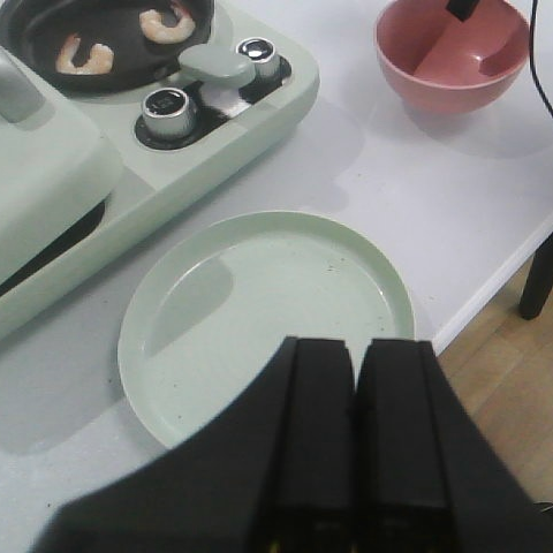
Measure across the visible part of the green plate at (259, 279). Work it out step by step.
Actual span: about 18.2 cm
Opposite edges: (120, 365), (385, 257)
Span in the image = sqrt((385 - 120)^2 + (365 - 257)^2) = 286 px
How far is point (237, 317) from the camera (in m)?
0.380
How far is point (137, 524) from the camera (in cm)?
6.1
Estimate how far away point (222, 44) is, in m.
0.464
